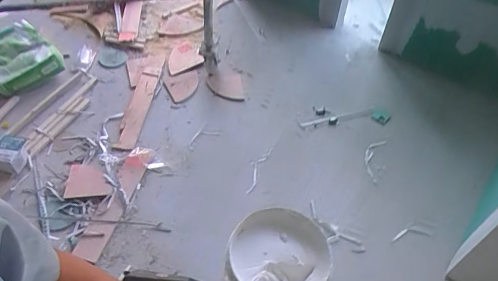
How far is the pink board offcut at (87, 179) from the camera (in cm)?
168.3
